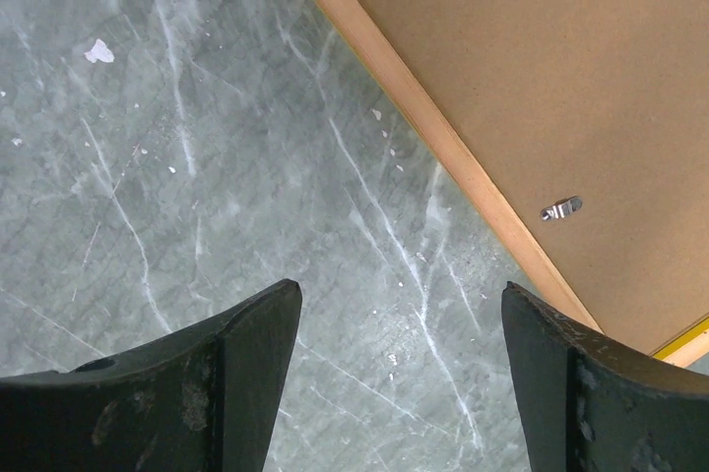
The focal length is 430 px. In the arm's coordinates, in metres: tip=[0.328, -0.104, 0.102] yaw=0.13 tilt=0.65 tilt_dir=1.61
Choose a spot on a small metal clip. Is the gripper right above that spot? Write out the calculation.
Small metal clip: pixel (557, 211)
Going straight down, the gripper lands at: (395, 230)
Error right in the picture ≈ 0.088 m
Error up in the picture ≈ 0.012 m
Picture right, in the arm's axes = (cos(yaw), sin(yaw)) = (cos(0.13), sin(0.13)) = (0.992, 0.130)
Picture up, in the arm's axes = (-sin(yaw), cos(yaw)) = (-0.130, 0.992)
Move = error right * picture right + error up * picture up = 0.088 * (0.992, 0.130) + 0.012 * (-0.130, 0.992) = (0.086, 0.023) m
Goal = tip + move = (0.328, -0.104) + (0.086, 0.023) = (0.414, -0.081) m
Distance to move = sqrt(0.086^2 + 0.023^2) = 0.089 m
Lined up (within 0.02 m)? 0.089 >= 0.02, so no
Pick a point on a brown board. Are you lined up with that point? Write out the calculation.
Brown board: pixel (648, 105)
Going straight down, the gripper lands at: (395, 230)
Error right in the picture ≈ 0.132 m
Error up in the picture ≈ 0.068 m
Picture right, in the arm's axes = (cos(yaw), sin(yaw)) = (cos(0.13), sin(0.13)) = (0.992, 0.130)
Picture up, in the arm's axes = (-sin(yaw), cos(yaw)) = (-0.130, 0.992)
Move = error right * picture right + error up * picture up = 0.132 * (0.992, 0.130) + 0.068 * (-0.130, 0.992) = (0.122, 0.085) m
Goal = tip + move = (0.328, -0.104) + (0.122, 0.085) = (0.450, -0.019) m
Distance to move = sqrt(0.122^2 + 0.085^2) = 0.149 m
Lined up (within 0.02 m)? 0.149 >= 0.02, so no
